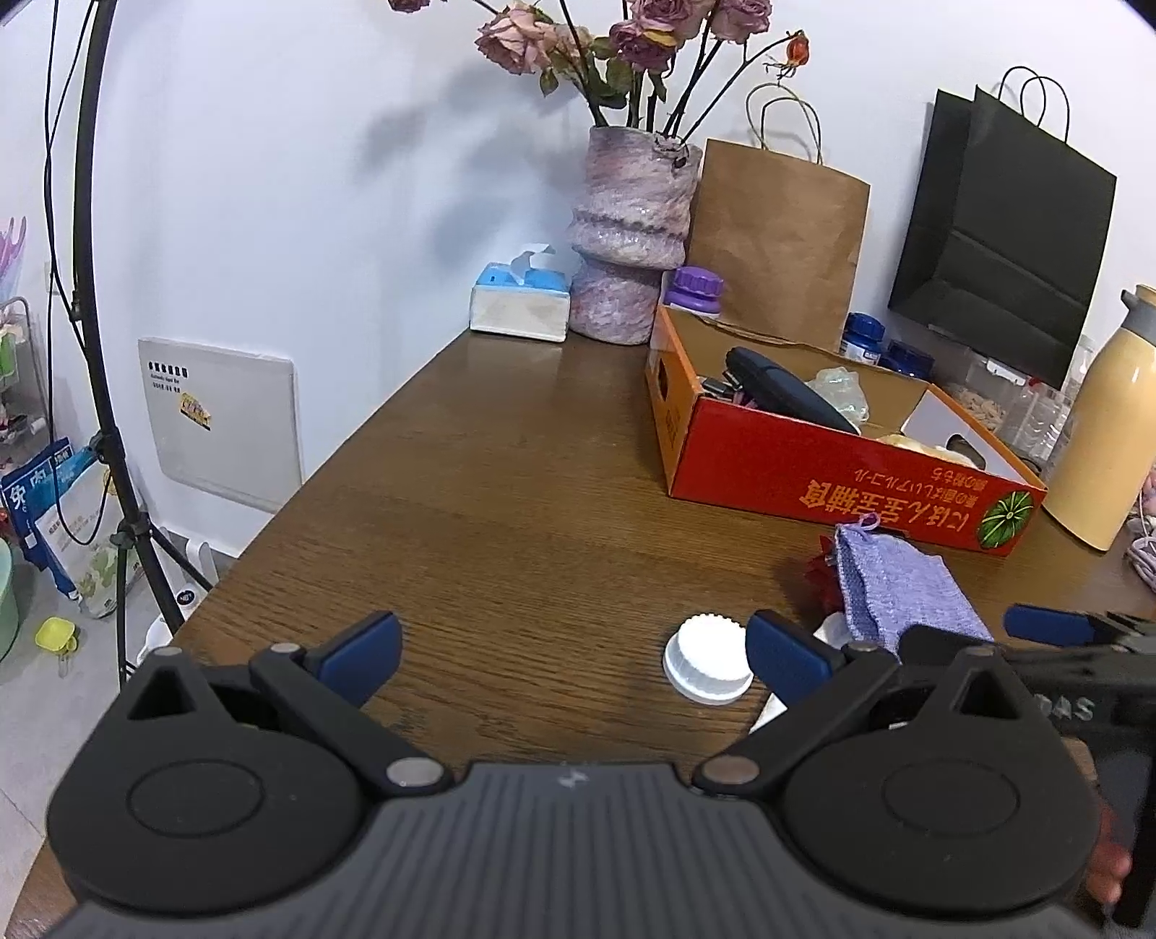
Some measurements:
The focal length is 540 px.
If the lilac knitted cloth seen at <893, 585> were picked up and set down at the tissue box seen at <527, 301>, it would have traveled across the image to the left.
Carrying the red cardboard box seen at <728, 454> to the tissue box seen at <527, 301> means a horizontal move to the left in the frame.
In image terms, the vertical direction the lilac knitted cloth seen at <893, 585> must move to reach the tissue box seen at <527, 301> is up.
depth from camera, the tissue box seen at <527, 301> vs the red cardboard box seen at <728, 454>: farther
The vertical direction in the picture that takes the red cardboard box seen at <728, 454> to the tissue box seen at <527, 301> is up.
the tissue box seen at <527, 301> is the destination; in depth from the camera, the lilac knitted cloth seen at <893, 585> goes farther
